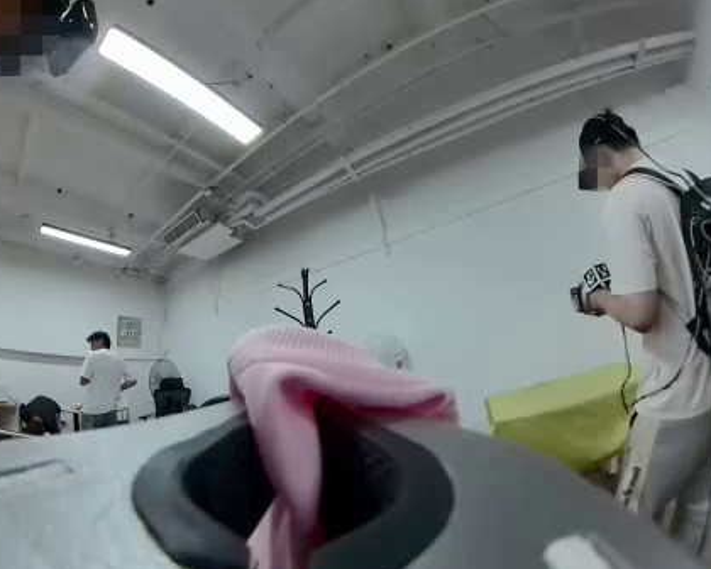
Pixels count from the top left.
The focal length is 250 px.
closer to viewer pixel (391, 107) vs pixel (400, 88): Pixel (400, 88)
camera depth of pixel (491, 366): 2.0 m
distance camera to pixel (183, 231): 2.7 m
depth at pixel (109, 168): 2.0 m
